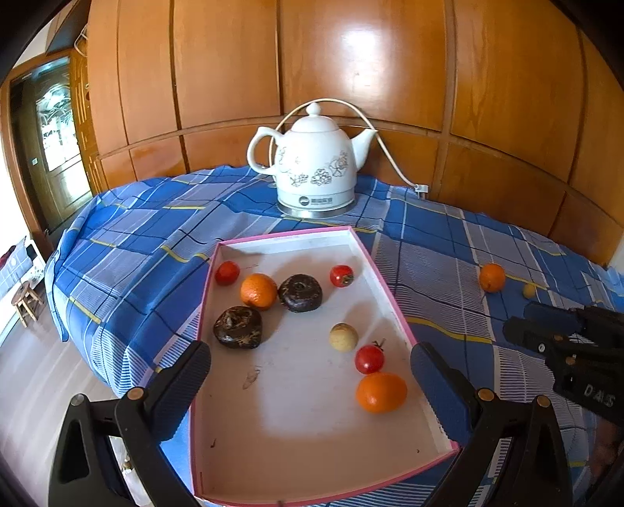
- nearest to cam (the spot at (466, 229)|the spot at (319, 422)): the spot at (319, 422)
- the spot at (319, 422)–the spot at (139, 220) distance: 57.0 cm
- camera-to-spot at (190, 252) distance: 34.7 cm
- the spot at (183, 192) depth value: 56.6 cm
